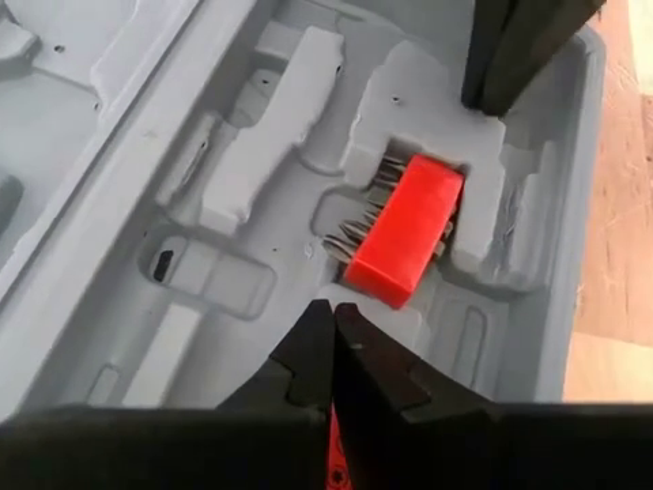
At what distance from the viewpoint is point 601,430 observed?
3.6 centimetres

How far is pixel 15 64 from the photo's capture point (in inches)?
5.54

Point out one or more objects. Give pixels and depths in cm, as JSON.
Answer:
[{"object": "moulded grey insert", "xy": [265, 291], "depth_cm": 11.7}, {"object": "raised grey moulding", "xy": [475, 136], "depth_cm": 13.4}, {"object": "red bit holder", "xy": [407, 225], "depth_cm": 11.9}]

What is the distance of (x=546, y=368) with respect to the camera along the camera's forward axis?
0.349ft

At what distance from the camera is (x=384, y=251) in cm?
11.4

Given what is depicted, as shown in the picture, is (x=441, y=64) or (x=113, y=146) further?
(x=441, y=64)

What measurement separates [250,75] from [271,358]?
4.28 inches

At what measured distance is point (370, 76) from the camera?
0.140 m

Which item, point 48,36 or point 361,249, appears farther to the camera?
point 48,36

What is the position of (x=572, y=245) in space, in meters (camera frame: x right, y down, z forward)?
(0.065, 0.000, 0.122)

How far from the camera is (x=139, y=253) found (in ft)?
0.371

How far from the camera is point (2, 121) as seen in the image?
5.38 inches

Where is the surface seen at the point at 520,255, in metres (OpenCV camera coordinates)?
(0.052, 0.003, 0.123)

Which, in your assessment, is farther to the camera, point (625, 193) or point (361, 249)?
point (625, 193)

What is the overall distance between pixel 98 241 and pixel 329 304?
61 millimetres

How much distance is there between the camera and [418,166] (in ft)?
0.419

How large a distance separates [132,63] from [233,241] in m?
0.066

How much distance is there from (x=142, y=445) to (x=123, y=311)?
8.6cm
